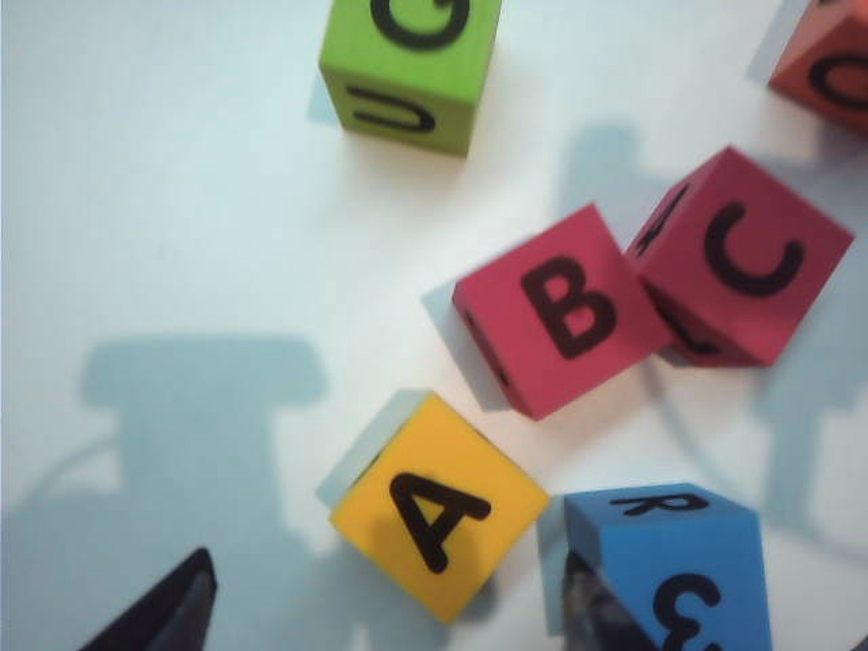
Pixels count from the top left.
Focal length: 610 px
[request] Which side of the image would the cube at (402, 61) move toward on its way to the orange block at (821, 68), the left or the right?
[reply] Right
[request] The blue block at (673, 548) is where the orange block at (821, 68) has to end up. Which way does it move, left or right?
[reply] Left
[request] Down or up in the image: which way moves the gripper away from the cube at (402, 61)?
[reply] Down
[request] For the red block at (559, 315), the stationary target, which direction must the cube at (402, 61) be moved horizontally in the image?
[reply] Right
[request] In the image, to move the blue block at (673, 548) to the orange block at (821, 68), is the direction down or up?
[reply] Up
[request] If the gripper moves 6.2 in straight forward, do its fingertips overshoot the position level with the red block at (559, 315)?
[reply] Yes
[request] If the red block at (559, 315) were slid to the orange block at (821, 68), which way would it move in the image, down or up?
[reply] Up
